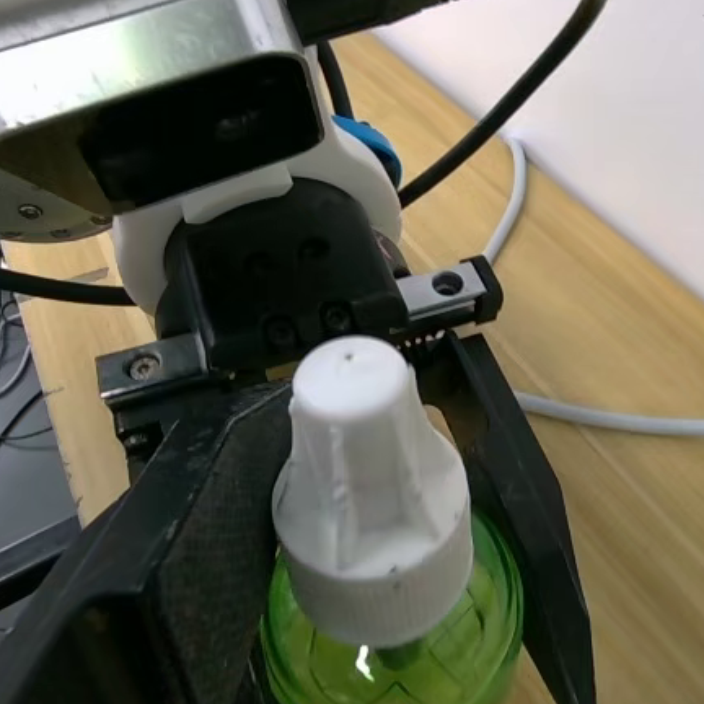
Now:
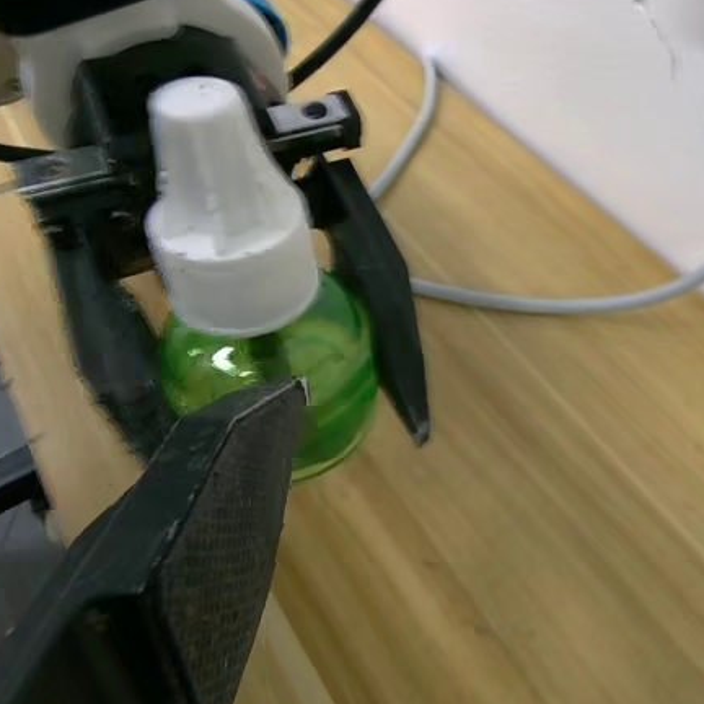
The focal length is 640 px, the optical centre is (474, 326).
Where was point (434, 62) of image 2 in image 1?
[521, 146]
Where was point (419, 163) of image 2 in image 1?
[511, 257]
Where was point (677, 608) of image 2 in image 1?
out of view
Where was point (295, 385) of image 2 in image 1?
on the gripper
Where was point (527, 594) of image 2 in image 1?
out of view
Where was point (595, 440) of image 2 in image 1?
out of view
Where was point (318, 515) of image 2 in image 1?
hidden
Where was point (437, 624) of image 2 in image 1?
out of view
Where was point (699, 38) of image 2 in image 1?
out of view
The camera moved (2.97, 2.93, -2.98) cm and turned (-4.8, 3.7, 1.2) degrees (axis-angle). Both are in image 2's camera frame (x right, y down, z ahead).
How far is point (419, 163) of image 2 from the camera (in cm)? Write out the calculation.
In image 1: (511, 257)
Lens distortion: small
With the camera's turn undone = (511, 257) rotated by (4.8, -3.7, -1.2) degrees = (468, 202)
Parallax in x = 468 − 419 = 49 px
Pixels from centre = 468 − 474 = -6 px
Depth = (focal length × move right − pixels from centre × move ahead) ÷ parallax = (640 × 2.97 − (-6) × (-2.98)) ÷ 49 = (1900.8 − 17.88) ÷ 49 = 1882.92 ÷ 49 = 38.4 cm
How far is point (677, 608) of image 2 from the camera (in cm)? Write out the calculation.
In image 1: out of view, so can't triangulate
Depth ≈ 24.4 cm
